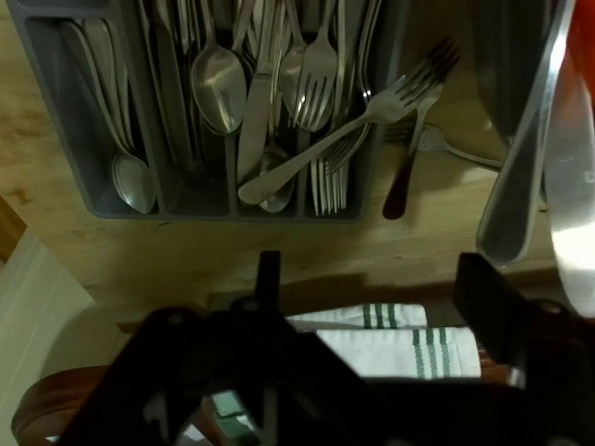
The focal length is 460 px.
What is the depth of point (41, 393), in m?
0.484
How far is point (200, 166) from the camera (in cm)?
42.8
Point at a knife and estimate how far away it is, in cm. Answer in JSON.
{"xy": [569, 158], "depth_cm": 19.7}
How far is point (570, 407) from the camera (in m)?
0.078
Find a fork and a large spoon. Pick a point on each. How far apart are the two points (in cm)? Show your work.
Fork: at (394, 102), depth ≈ 34.6 cm
Large spoon: at (217, 69), depth ≈ 32.7 cm
Gap in the image plane ≈ 13.3 cm
Depth gap = 34.6 - 32.7 = 1.9 cm
Distance = √(gap in the image plane² + depth gap²) = √(13.3² + 1.9²) = 13.4 cm
